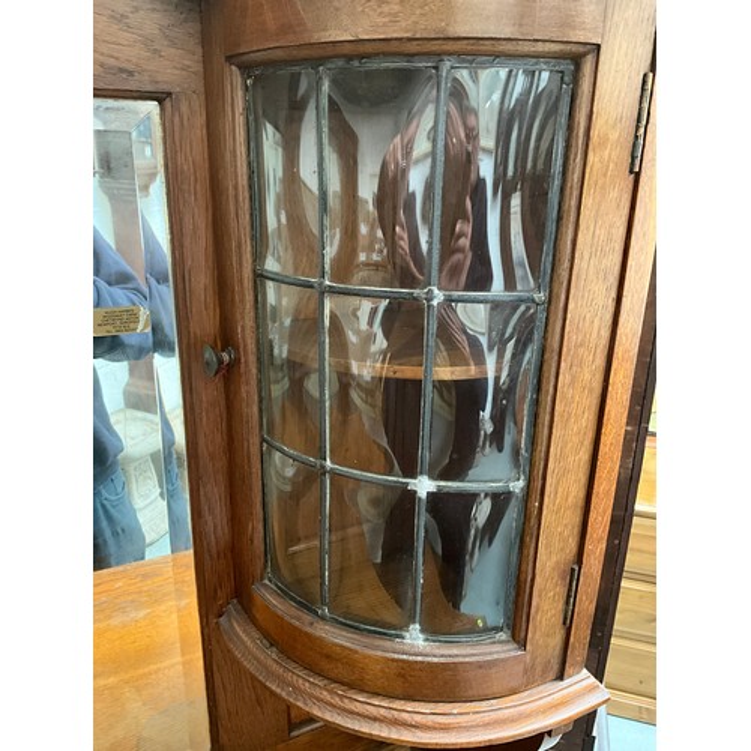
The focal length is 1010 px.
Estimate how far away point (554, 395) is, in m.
0.673
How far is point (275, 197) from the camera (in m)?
0.694
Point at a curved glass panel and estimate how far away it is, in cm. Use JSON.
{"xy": [401, 328], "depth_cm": 68.0}
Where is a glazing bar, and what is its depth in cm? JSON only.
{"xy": [428, 344], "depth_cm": 67.2}
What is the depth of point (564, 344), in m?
0.661
